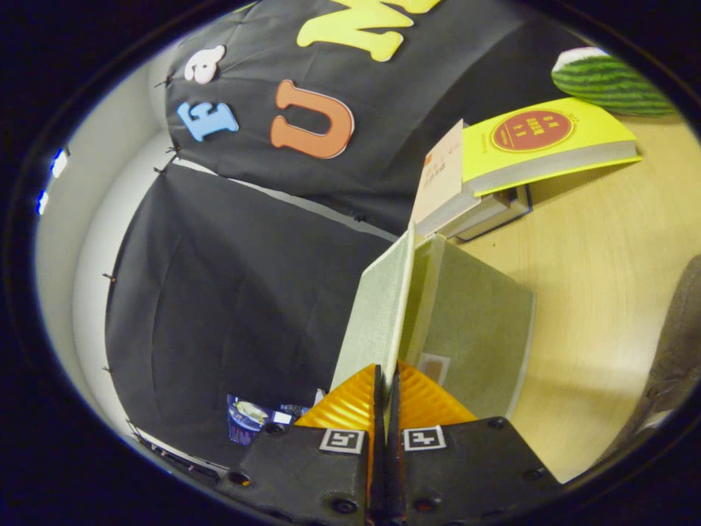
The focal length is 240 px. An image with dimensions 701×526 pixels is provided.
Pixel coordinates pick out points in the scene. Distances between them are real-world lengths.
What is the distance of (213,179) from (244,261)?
23.45 inches

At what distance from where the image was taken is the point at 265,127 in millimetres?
728

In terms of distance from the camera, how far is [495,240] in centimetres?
34.1

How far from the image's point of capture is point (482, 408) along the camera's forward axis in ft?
0.545

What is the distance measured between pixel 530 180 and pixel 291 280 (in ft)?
2.979

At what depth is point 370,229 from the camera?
1018 millimetres

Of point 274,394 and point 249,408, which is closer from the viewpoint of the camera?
point 249,408

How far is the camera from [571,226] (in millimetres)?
198

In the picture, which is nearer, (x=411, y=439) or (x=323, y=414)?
(x=411, y=439)

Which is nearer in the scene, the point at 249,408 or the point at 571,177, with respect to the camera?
the point at 571,177

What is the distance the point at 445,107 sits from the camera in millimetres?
420

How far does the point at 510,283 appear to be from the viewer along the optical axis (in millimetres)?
215

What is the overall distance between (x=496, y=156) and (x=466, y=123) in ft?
0.787

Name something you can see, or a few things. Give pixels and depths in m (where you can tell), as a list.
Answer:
- wooden table (602, 241)
- storage box (478, 329): 0.185 m
- dark shoe (686, 329)

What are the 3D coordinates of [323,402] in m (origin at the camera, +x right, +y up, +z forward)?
(-0.015, -0.073, 0.092)

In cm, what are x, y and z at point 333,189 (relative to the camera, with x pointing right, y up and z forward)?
(-7.5, 33.8, 92.4)

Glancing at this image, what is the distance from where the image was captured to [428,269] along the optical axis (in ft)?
0.613

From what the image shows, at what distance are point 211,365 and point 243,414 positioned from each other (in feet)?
1.047
